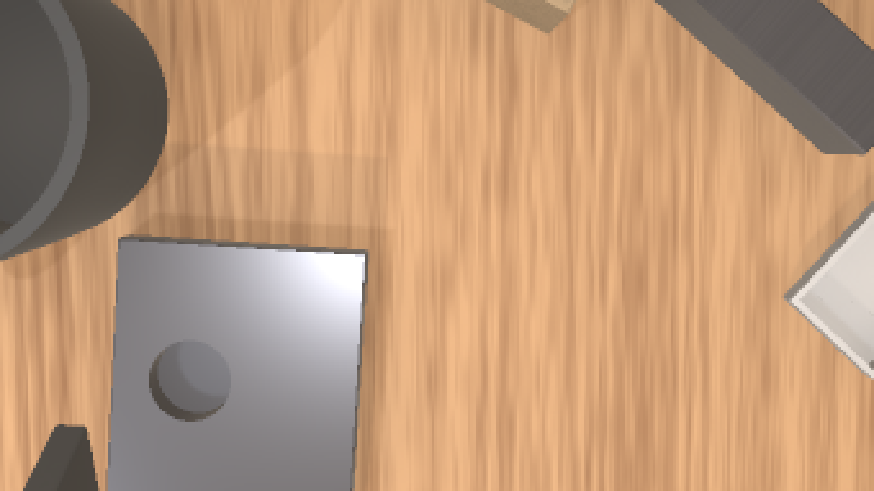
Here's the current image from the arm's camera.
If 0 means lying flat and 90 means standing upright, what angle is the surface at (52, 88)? 0°
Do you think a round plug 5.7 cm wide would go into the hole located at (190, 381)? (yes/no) no
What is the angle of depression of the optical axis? 85°
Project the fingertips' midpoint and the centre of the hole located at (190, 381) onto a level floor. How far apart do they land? 10.0 cm
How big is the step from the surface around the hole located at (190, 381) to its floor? 1.4 cm
